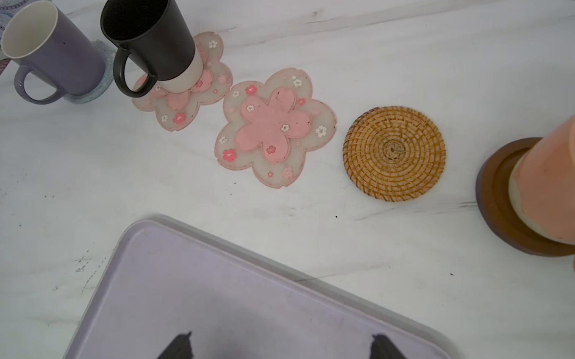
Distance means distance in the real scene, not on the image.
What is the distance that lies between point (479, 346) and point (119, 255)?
0.39 meters

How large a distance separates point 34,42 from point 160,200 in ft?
0.96

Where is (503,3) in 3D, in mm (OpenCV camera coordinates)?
(262, -199, 363)

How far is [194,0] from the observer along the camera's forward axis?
0.46 meters

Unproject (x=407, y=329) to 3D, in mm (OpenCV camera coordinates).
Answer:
(113, 133, 265)

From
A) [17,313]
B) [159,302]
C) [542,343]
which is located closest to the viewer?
[542,343]

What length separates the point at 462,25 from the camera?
36.3 cm

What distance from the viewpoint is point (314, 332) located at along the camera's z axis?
274 millimetres

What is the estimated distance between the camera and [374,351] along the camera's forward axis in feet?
0.31

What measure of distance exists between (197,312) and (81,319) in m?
0.14

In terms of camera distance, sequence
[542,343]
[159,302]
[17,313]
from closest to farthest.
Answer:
[542,343], [159,302], [17,313]

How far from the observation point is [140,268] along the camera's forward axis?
0.33 metres

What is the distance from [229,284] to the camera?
303mm

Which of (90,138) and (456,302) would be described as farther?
(90,138)

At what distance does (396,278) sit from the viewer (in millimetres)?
281

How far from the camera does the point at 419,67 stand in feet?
1.16

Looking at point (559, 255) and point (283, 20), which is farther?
point (283, 20)

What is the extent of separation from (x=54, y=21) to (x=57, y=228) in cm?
27.1

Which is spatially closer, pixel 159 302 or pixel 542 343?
pixel 542 343

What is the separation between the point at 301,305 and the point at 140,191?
24.5 centimetres

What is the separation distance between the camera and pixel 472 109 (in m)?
0.33

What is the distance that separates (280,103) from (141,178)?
20.4cm

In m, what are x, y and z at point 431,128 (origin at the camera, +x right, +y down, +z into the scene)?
(0.158, -0.052, 0.320)
